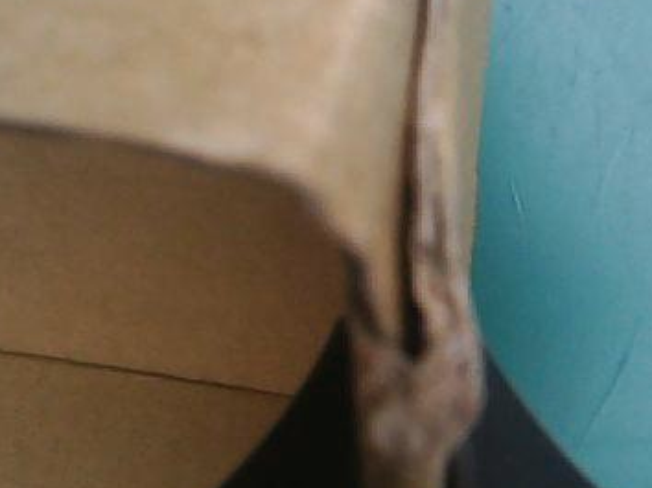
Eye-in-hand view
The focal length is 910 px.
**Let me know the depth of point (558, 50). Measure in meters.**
0.245 m

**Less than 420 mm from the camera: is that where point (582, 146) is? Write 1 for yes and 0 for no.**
1

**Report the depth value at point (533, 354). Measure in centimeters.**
25.2 cm

